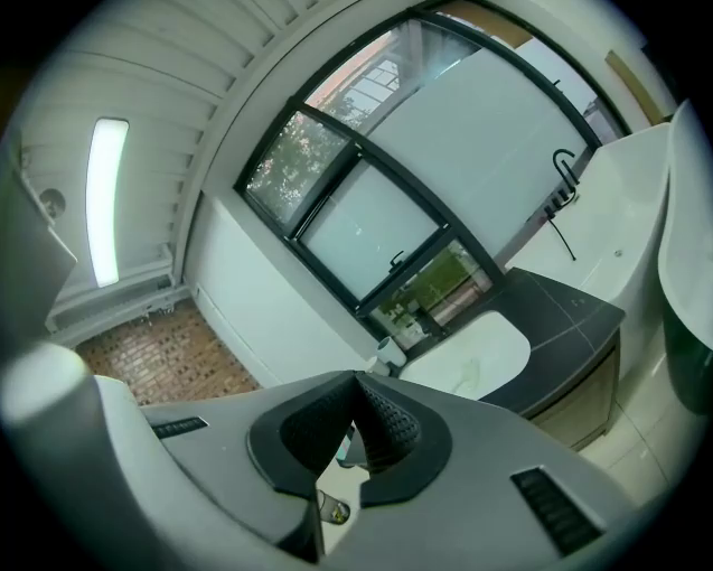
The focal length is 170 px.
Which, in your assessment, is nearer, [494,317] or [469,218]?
[494,317]

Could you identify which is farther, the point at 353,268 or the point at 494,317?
the point at 353,268

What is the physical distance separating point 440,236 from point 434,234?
0.057m

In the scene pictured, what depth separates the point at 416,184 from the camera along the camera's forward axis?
3.552 ft

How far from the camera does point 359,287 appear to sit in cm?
148.9

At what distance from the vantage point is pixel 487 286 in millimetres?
1200

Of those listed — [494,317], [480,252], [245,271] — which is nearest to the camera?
[494,317]

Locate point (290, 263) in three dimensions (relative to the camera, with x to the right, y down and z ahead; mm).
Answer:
(-546, -180, 1338)

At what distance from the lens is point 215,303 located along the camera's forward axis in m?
1.663

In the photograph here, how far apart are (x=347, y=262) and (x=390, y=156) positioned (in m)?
0.927

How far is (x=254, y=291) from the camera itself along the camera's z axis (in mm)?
1332

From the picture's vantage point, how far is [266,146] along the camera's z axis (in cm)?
135.4

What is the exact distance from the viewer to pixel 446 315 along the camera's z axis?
4.441 feet

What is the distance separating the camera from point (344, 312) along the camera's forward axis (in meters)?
1.393

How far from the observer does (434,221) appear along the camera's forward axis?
117.2 centimetres

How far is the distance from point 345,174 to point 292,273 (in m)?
0.943

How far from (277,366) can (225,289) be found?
961mm

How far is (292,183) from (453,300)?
5.943 feet

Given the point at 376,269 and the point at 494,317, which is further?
the point at 376,269

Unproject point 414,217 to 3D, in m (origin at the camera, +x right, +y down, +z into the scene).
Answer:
(0.455, -0.530, 1.230)

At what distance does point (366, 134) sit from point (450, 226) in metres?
1.045

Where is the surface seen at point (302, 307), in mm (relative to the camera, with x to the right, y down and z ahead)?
(-388, 158, 1186)

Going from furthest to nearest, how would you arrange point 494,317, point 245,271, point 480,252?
point 245,271
point 480,252
point 494,317
